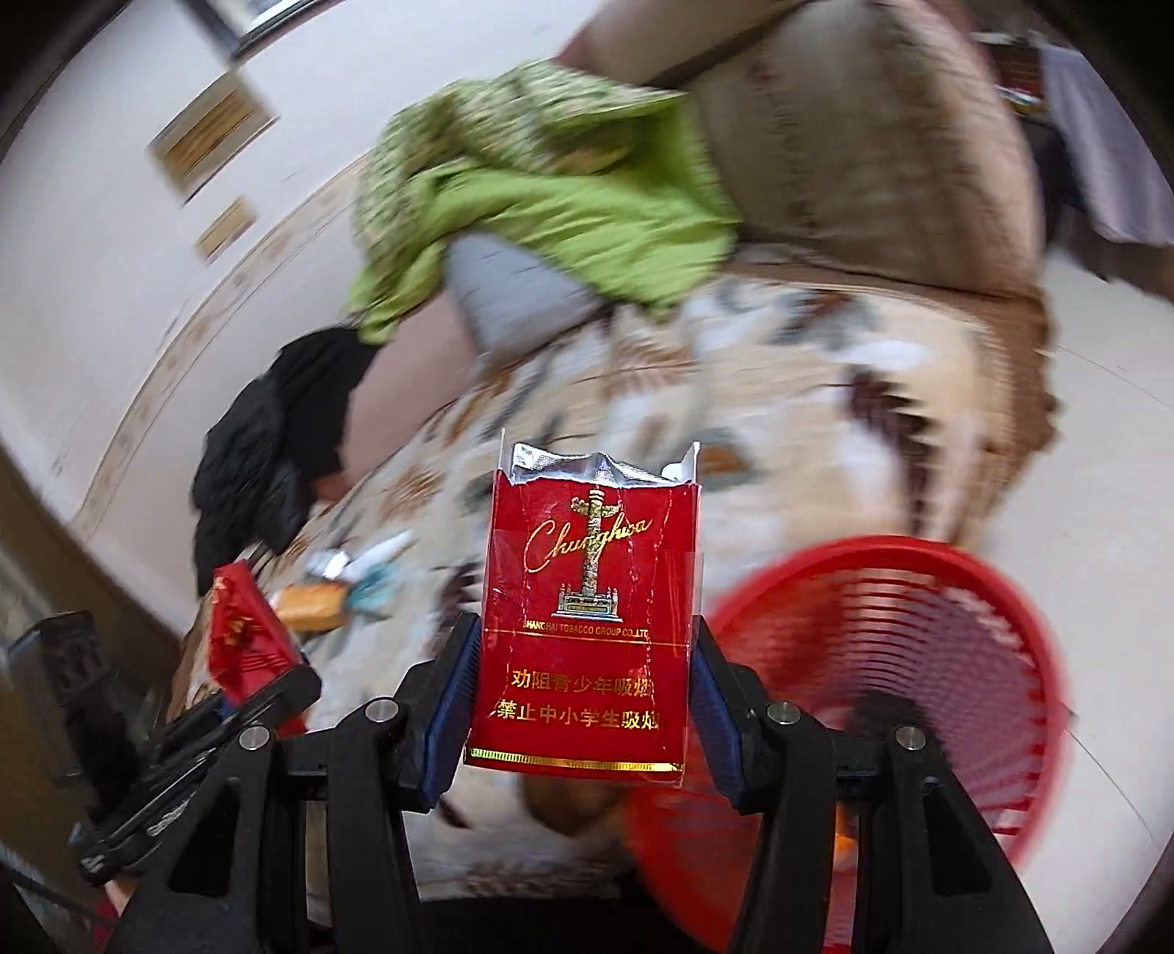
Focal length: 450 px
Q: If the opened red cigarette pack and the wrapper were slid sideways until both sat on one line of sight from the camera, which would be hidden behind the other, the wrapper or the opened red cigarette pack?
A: the wrapper
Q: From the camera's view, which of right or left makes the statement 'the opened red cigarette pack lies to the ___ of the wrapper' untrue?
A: left
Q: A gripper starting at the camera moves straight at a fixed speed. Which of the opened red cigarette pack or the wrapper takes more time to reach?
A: the wrapper
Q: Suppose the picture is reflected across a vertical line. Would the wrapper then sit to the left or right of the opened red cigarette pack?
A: right
